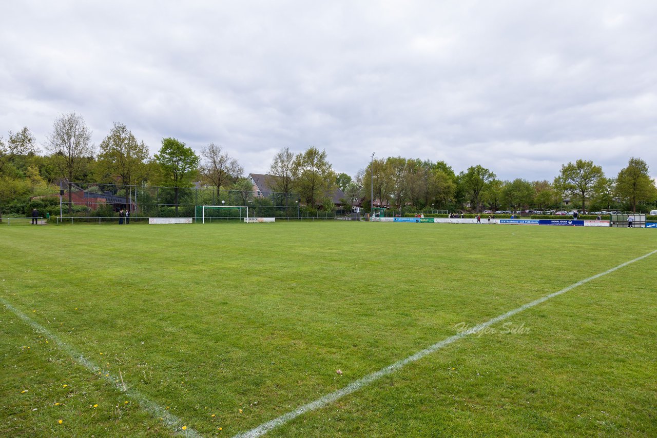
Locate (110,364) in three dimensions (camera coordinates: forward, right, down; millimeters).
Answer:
(3883, -2537, 1690)

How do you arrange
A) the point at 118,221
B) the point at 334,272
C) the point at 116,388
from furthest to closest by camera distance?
the point at 118,221, the point at 334,272, the point at 116,388

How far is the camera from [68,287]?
733cm

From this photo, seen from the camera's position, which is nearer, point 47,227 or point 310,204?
point 47,227

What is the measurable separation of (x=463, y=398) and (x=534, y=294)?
489 cm

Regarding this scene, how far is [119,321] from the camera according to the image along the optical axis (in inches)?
207

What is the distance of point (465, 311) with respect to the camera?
19.2ft

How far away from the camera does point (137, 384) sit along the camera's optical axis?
3439 millimetres

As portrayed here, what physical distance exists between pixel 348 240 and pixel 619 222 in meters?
39.5

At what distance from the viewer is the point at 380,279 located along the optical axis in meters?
8.45

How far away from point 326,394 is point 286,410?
436 mm

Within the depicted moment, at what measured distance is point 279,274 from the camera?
9008 millimetres

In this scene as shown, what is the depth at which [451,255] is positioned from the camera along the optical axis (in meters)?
13.0

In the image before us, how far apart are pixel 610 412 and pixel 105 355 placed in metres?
5.38

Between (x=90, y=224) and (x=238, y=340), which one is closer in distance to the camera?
(x=238, y=340)

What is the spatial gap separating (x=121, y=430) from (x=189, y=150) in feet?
167

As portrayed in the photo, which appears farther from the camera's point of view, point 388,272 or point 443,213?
point 443,213

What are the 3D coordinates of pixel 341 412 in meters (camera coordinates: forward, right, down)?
(3.01, 0.11, 1.74)

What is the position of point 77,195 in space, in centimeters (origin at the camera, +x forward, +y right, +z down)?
(3672, -2760, -262)

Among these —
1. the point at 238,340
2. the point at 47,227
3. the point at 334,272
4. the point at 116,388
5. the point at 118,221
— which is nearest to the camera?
the point at 116,388

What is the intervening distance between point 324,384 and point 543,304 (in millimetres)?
5045

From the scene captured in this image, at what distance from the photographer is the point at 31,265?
9.90m

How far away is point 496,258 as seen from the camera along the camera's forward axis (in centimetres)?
1227
